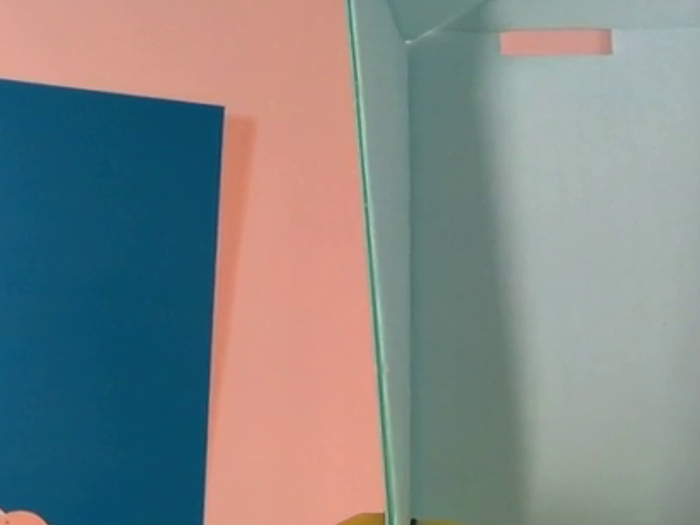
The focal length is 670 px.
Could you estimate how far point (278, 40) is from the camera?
369 millimetres

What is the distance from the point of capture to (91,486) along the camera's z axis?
13.32 inches

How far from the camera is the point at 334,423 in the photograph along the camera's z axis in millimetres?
361

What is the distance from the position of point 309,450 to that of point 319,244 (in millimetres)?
111

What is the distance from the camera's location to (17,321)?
1.108 feet

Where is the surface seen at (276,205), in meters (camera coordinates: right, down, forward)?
(-0.038, -0.030, 0.363)

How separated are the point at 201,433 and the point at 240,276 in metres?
0.08

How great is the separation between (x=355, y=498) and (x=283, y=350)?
3.56 inches

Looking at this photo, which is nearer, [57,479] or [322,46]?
[57,479]

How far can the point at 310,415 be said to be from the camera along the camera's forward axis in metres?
0.36

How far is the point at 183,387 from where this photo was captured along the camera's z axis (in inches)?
13.75

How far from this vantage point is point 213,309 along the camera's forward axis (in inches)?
13.95

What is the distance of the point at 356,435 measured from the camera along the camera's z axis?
0.36m

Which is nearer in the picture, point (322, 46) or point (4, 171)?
point (4, 171)

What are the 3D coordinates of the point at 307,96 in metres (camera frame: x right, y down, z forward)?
(-0.022, -0.089, 0.369)

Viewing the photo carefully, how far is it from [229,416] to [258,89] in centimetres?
17.3
